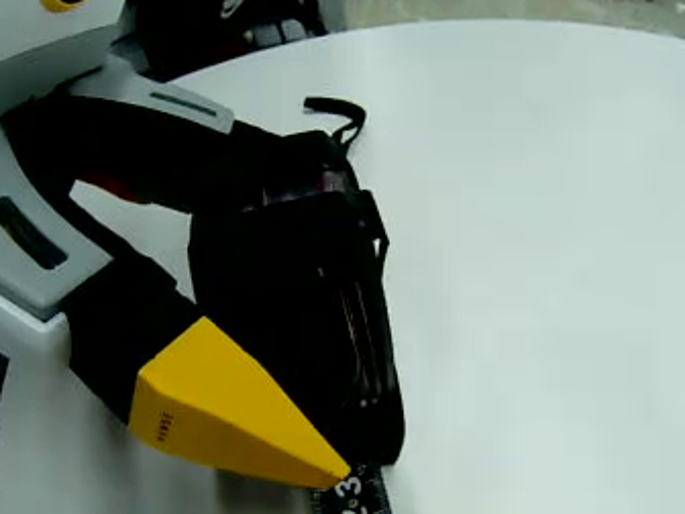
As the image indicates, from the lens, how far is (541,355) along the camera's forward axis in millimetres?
144

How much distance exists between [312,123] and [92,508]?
258mm

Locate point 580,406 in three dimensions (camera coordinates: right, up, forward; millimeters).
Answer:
(84, -50, 129)

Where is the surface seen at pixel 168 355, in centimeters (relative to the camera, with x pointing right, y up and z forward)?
(-3.5, -1.9, 7.9)

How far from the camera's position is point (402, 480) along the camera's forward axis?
0.122 metres

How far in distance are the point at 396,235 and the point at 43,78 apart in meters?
0.160

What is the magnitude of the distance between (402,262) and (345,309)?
0.096m

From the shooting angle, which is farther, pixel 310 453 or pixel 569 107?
pixel 569 107

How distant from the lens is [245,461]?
8.4cm

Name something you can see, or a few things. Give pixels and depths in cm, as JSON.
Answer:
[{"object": "case", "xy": [300, 294], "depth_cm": 8.8}]

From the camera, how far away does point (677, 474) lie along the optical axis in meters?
0.103

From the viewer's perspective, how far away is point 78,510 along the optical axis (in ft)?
0.413

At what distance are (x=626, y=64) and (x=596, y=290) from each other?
326mm

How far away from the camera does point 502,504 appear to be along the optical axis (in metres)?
0.111

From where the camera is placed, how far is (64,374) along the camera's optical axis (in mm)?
176

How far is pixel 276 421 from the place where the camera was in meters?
0.083

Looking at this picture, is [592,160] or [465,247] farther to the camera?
[592,160]

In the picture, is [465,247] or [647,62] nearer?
[465,247]
